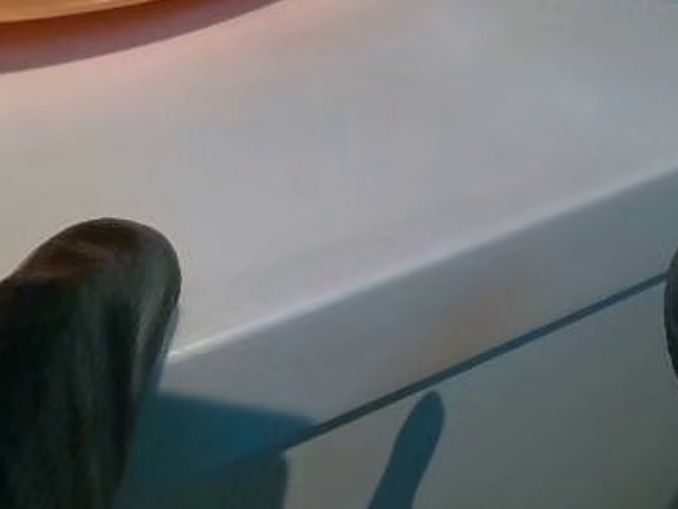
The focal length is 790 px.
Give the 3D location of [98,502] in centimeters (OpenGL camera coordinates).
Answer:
(-2.4, -2.4, -7.9)

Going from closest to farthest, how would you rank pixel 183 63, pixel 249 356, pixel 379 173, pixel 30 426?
pixel 30 426
pixel 249 356
pixel 379 173
pixel 183 63

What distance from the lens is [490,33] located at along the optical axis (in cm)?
18.1

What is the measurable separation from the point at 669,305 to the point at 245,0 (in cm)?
12.8

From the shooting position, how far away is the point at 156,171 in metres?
0.145

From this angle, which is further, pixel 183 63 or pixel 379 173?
pixel 183 63

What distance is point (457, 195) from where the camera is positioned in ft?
0.464

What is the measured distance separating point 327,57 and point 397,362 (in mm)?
71

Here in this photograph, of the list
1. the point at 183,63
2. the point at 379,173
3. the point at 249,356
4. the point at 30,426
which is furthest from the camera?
the point at 183,63

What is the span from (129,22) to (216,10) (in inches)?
0.81

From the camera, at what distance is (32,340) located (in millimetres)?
70

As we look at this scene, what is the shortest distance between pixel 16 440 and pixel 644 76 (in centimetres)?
15.1

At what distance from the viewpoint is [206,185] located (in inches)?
5.60

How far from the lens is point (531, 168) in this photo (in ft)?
0.483

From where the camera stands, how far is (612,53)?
17.5cm

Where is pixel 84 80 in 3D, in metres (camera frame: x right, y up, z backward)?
(-0.054, 0.037, -0.164)

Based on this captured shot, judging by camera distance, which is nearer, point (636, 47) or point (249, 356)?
point (249, 356)

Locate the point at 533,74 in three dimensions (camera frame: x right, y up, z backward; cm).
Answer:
(4.2, 3.9, -16.9)

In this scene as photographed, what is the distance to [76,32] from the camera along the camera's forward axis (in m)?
0.176

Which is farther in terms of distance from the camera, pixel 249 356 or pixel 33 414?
pixel 249 356

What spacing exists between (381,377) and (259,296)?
3.1 cm

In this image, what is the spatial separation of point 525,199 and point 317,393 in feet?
0.166

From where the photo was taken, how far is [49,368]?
0.069 m
